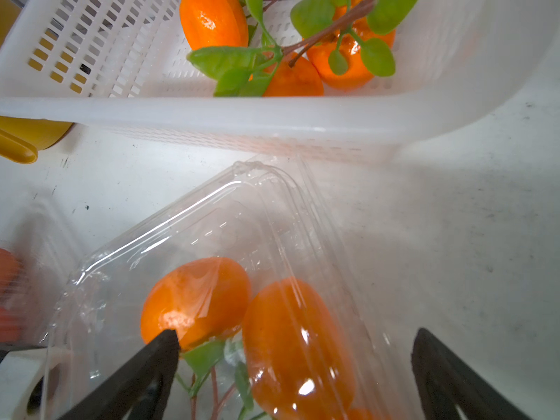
depth reading for the spot at pixel column 415, row 216:
0.138 meters
the spot at pixel column 221, row 121 or the spot at pixel column 461, row 281 nearer camera:
the spot at pixel column 221, row 121
viewer distance to the spot at pixel column 557, row 266:
0.108 meters
